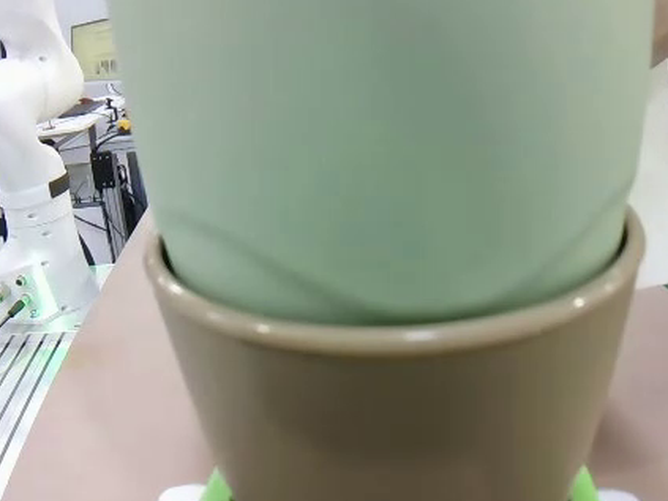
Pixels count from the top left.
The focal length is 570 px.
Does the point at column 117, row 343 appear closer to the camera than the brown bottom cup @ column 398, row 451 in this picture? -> Nope
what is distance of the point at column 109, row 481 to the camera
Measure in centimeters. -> 33.0
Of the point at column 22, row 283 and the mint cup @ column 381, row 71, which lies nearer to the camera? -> mint cup @ column 381, row 71
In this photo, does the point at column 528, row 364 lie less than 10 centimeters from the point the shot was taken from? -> Yep
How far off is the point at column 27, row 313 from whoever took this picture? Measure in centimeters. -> 78.8
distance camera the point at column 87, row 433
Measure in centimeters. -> 37.4
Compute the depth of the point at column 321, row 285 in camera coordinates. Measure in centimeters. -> 6.4
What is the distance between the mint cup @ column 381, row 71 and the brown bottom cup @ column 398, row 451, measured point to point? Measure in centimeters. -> 4.5
